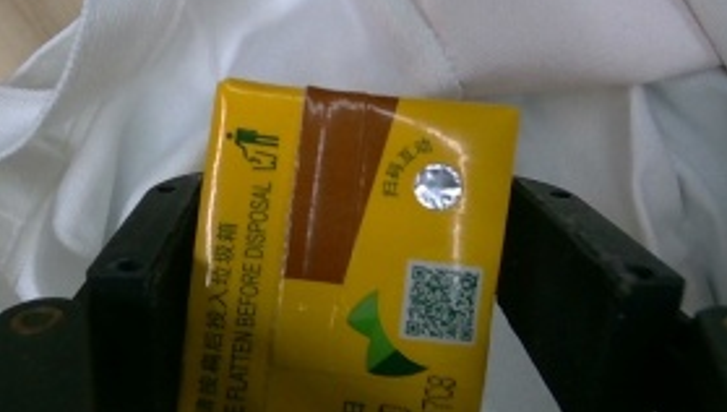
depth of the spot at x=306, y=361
I'd estimate 8.2 cm.
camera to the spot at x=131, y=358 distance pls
Depth: 6.8 cm.
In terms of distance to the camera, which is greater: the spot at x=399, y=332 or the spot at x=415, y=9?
the spot at x=415, y=9
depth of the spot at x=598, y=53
I'd say 15.0 cm.
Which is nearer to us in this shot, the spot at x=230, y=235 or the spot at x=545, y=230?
The spot at x=230, y=235 is closer to the camera.
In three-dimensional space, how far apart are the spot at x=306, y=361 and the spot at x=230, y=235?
About 2.5 cm apart.
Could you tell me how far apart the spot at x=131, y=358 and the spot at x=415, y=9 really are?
About 11.0 cm, straight-line.
